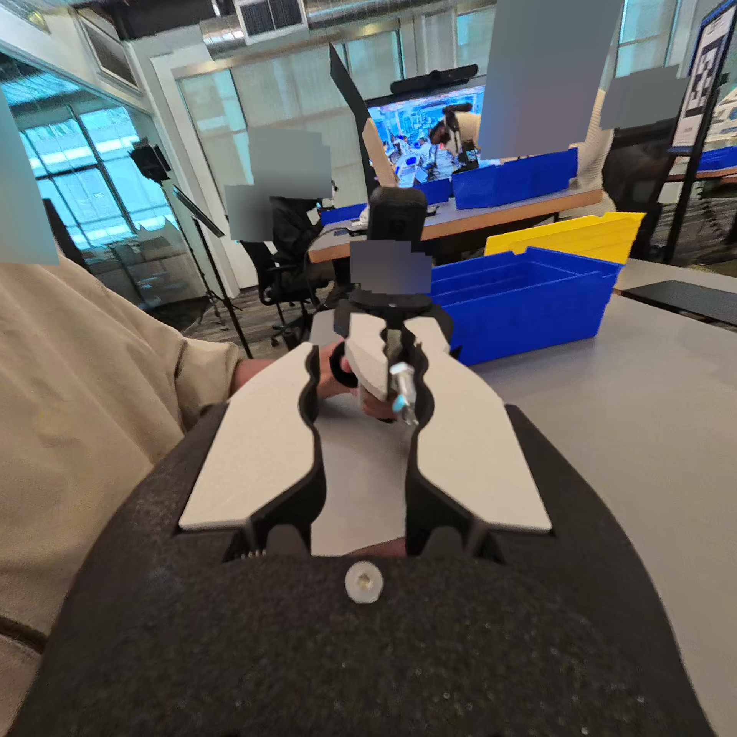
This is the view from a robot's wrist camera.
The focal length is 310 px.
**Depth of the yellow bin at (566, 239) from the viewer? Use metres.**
0.64

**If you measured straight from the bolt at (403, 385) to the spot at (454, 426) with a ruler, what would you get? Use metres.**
0.08

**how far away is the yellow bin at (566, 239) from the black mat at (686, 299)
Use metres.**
0.23

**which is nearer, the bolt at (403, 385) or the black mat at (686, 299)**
bolt

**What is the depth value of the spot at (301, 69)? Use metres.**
3.90

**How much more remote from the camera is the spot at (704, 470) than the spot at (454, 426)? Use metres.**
0.16

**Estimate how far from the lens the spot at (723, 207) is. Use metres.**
3.04

